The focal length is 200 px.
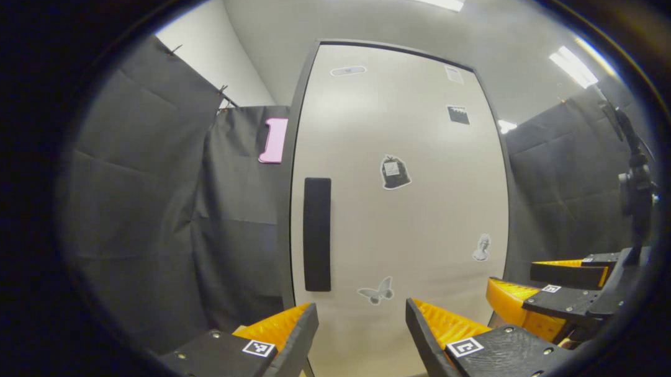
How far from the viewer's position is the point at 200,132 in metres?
0.298

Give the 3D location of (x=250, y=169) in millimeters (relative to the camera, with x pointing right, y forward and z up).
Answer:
(-151, 329, 39)

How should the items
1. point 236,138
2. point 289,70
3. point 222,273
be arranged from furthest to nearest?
1. point 289,70
2. point 236,138
3. point 222,273

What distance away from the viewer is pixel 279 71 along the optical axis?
0.732m

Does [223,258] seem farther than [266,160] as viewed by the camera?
No

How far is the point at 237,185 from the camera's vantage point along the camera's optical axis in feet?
1.012

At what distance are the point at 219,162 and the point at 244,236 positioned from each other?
15.5 centimetres

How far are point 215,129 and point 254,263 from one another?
294mm

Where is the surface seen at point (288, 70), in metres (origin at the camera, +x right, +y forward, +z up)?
(-0.230, 0.737, 0.605)

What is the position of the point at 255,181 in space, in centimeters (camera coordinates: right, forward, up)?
(-13.8, 32.3, 1.5)

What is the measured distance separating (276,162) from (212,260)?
0.223 meters

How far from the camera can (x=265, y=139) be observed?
0.364 meters

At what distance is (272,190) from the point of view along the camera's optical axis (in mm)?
327

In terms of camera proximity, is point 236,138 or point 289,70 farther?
point 289,70

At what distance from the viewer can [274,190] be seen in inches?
12.91

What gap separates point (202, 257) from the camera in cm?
24.8

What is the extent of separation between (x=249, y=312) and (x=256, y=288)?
0.058m

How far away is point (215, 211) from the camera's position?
279 mm

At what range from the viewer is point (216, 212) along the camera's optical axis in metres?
0.279

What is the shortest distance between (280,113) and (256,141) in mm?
90

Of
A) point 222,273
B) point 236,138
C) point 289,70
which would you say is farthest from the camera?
point 289,70

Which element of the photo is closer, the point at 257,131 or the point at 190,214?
the point at 190,214

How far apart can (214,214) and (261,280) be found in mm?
140
